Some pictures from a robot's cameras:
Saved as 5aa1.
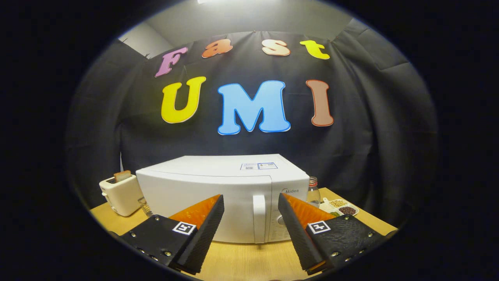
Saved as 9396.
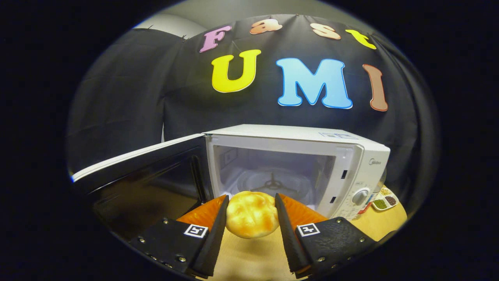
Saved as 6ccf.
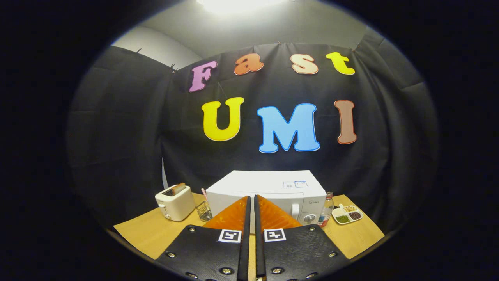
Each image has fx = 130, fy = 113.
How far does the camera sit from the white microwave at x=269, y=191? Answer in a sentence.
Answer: That's 39 centimeters.
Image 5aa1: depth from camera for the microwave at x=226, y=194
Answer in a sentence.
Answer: The depth is 20 centimeters.
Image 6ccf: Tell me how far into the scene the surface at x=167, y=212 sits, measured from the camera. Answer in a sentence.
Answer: It's 41 centimeters away.
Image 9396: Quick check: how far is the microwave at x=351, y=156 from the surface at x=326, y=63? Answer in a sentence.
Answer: I'd say 54 centimeters.
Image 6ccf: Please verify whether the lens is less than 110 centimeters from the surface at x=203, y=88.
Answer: yes
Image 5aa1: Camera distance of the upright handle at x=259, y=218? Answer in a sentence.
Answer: It's roughly 18 centimeters from the lens.
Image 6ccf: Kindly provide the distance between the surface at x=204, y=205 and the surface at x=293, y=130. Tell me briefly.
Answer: Somewhere around 69 centimeters.
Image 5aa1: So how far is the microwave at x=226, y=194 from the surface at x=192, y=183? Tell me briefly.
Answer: Estimated: 6 centimeters.
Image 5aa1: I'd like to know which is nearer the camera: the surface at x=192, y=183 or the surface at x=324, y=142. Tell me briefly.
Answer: Going with the surface at x=192, y=183.
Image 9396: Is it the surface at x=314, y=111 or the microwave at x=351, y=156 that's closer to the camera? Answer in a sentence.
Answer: The microwave at x=351, y=156 is nearer the lens.
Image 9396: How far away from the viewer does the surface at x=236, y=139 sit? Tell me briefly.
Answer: Around 25 centimeters.
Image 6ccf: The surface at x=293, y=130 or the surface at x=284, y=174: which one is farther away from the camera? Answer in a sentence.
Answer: The surface at x=293, y=130, it's more distant.
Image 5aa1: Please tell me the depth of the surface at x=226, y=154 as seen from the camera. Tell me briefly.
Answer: Depth: 60 centimeters.
